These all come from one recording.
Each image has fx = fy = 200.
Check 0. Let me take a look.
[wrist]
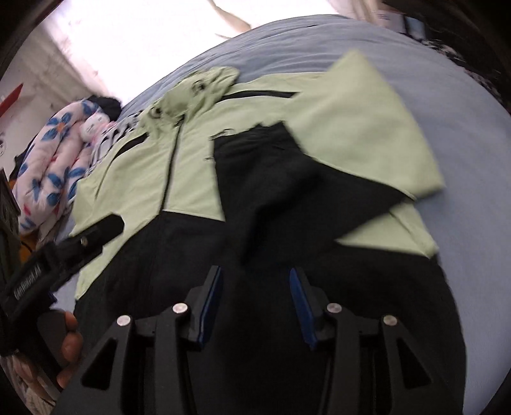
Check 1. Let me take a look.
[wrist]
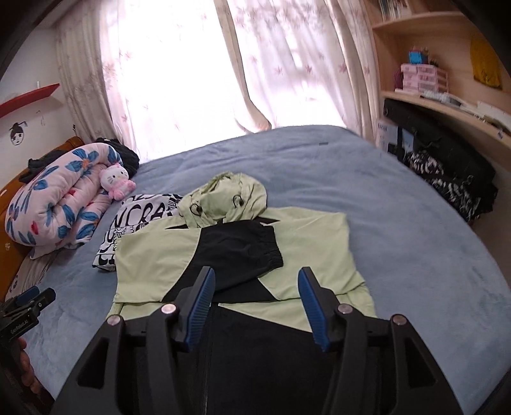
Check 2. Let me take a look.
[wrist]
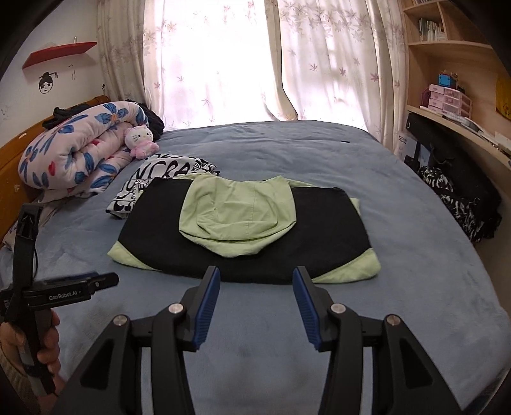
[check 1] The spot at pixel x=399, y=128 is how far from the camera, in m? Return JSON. {"answer_m": 0.807}
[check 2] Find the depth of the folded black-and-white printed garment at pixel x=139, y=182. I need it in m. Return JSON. {"answer_m": 0.552}
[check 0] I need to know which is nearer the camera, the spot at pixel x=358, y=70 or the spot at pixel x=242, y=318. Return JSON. {"answer": "spot at pixel x=242, y=318"}
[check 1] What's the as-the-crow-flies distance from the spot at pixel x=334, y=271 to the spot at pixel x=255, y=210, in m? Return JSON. {"answer_m": 0.260}
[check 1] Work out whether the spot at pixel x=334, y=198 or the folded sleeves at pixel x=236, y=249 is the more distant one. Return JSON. {"answer": "spot at pixel x=334, y=198"}
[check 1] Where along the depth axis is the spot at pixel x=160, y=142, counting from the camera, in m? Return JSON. {"answer_m": 1.172}
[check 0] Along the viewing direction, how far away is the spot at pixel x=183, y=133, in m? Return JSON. {"answer_m": 0.332}
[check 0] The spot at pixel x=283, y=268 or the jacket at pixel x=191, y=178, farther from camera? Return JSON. {"answer": "jacket at pixel x=191, y=178"}
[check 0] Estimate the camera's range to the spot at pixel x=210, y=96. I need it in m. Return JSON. {"answer_m": 0.332}
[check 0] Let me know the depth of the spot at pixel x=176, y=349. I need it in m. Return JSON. {"answer_m": 0.050}
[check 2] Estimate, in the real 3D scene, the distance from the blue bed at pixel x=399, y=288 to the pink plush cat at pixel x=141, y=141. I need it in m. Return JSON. {"answer_m": 1.161}
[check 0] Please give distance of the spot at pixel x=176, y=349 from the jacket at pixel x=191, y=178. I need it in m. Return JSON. {"answer_m": 0.233}
